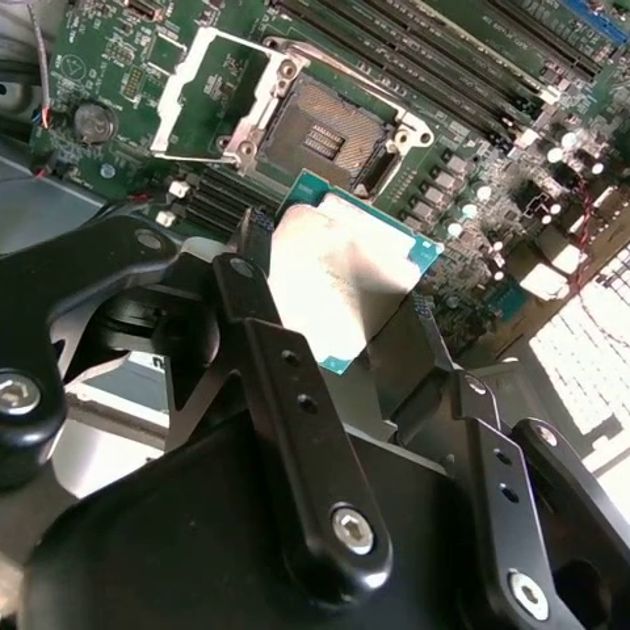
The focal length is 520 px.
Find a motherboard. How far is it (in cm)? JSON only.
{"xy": [467, 117], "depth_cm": 27.3}
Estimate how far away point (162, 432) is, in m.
0.20
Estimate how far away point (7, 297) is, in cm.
7.6
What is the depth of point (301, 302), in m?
0.15
